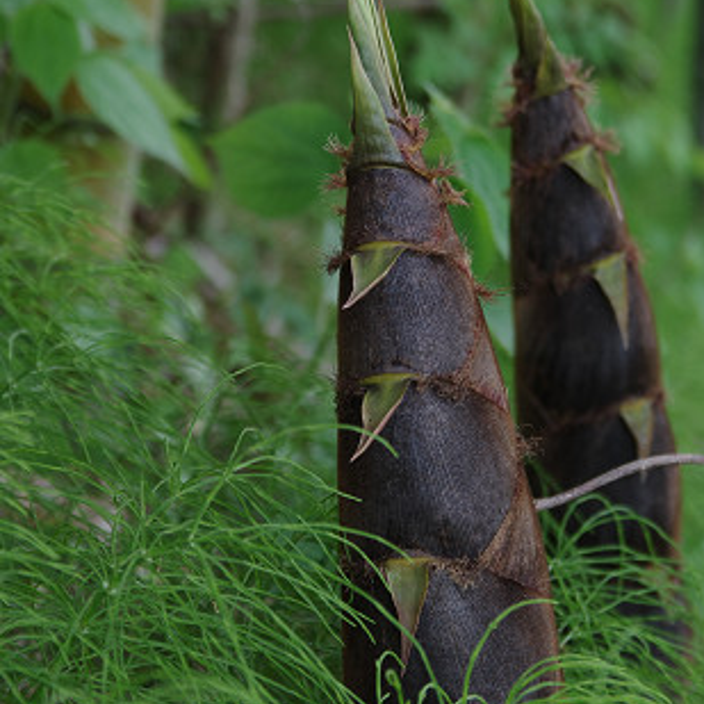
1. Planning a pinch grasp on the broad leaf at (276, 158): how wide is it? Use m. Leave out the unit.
0.070
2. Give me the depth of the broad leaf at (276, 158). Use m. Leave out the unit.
1.070
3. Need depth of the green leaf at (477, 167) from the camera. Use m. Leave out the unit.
1.008
